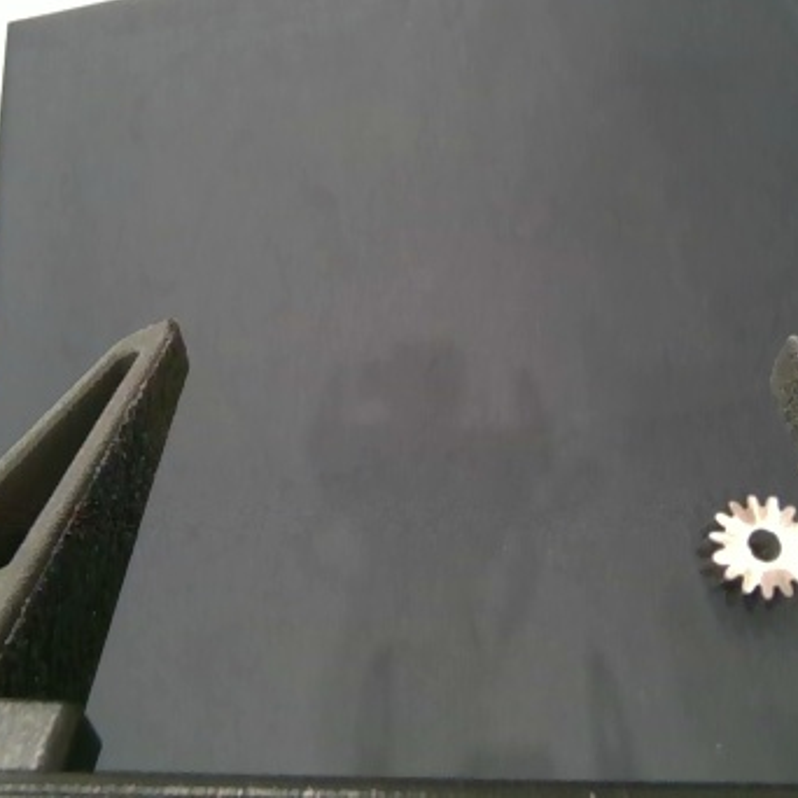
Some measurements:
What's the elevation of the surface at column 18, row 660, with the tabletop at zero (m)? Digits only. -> 0.340
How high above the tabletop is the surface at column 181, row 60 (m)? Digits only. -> 0.000
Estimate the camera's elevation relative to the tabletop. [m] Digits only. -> 0.413
